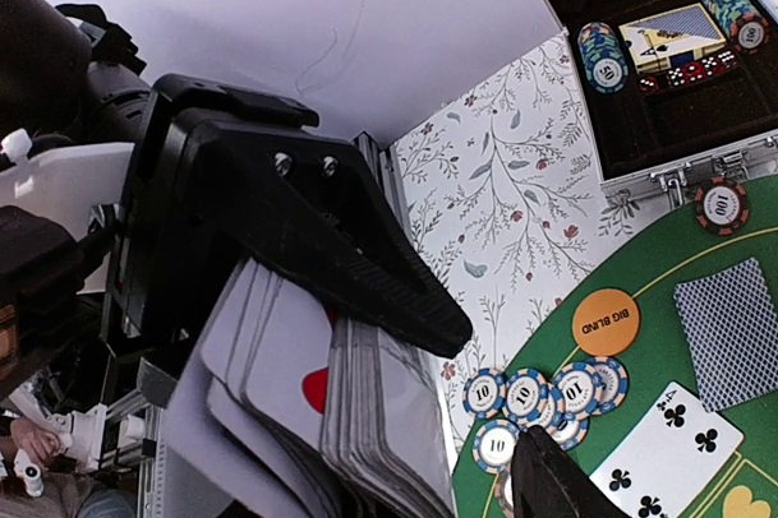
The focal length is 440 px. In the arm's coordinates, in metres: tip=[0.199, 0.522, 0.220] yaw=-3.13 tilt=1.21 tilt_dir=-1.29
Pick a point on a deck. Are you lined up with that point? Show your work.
Deck: pixel (358, 420)
Going straight down, the gripper lands at: (416, 448)
Gap right in the picture: about 0.008 m (measured parallel to the ground, though from here the point appears left of the landing spot)
Gap up in the picture: about 0.000 m
Picture right, in the arm's axes = (cos(yaw), sin(yaw)) = (cos(-3.13), sin(-3.13)) = (-1.000, -0.012)
Picture up, in the arm's axes = (-sin(yaw), cos(yaw)) = (0.012, -1.000)
Move = gap right * picture right + gap up * picture up = 0.008 * (-1.000, -0.012) + 0.000 * (0.012, -1.000) = (-0.008, 0.000) m
Target = tip + move = (0.199, 0.522) + (-0.008, 0.000) = (0.191, 0.522) m
Length of the move = sqrt((-0.008)^2 + 0.000^2) = 0.008 m
Lined up (within 0.02 m)? 0.008 < 0.02, so yes
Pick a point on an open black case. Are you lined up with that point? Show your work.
Open black case: pixel (690, 37)
Going straight down, the gripper lands at: (416, 448)
Gap right in the picture: about 0.188 m
Gap up in the picture: about 0.302 m
Picture right, in the arm's axes = (cos(yaw), sin(yaw)) = (cos(-3.13), sin(-3.13)) = (-1.000, -0.012)
Picture up, in the arm's axes = (-sin(yaw), cos(yaw)) = (0.012, -1.000)
Move = gap right * picture right + gap up * picture up = 0.188 * (-1.000, -0.012) + 0.302 * (0.012, -1.000) = (-0.184, -0.304) m
Target = tip + move = (0.199, 0.522) + (-0.184, -0.304) = (0.015, 0.218) m
Length of the move = sqrt((-0.184)^2 + (-0.304)^2) = 0.355 m
Lined up (within 0.02 m)? 0.355 >= 0.02, so no
